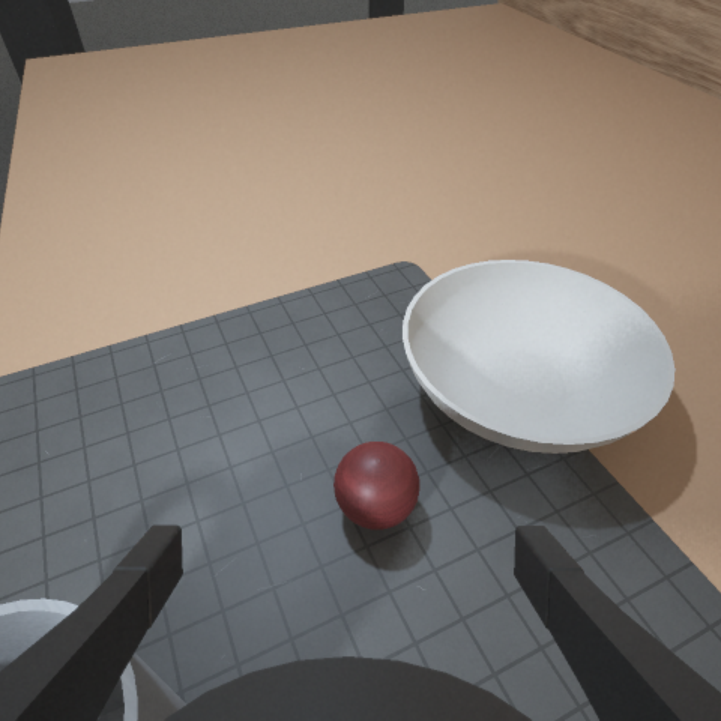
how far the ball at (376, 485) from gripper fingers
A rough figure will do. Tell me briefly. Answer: About 0.09 metres.
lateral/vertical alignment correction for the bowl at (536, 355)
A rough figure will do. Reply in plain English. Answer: 0.12 metres to the right and 0.04 metres up in the gripper's own frame.
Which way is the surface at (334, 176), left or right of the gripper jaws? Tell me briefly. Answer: I'm going with left.
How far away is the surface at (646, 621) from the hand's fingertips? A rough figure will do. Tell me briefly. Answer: 0.17 metres from the fingertips.
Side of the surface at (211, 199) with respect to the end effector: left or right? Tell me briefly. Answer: Left, judging by the image.
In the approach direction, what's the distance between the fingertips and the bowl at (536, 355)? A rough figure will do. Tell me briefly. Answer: I'd say 0.20 metres.
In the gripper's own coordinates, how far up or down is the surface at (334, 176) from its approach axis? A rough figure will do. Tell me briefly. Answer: 0.20 metres up in the wrist view.
